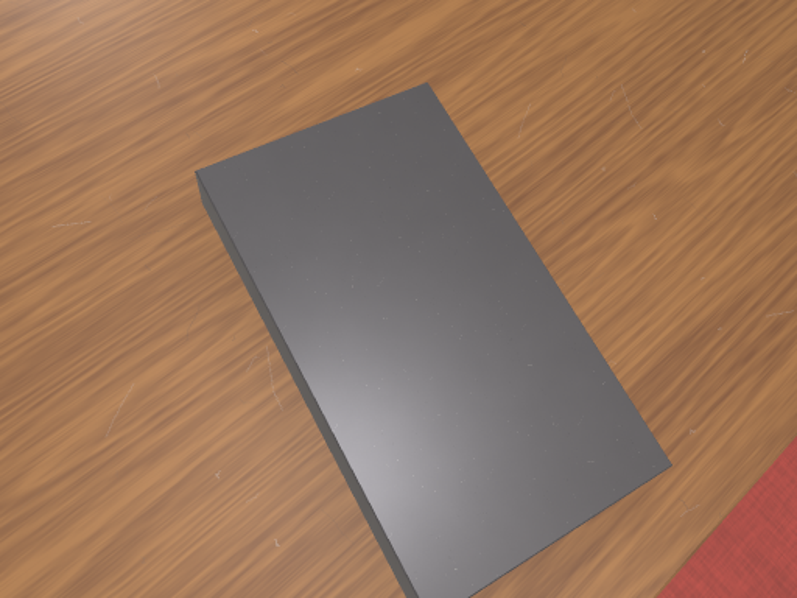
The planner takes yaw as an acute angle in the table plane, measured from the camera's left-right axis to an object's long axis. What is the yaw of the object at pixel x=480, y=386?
61 degrees.
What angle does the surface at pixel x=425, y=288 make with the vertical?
90 degrees.
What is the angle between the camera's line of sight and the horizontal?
68 degrees.
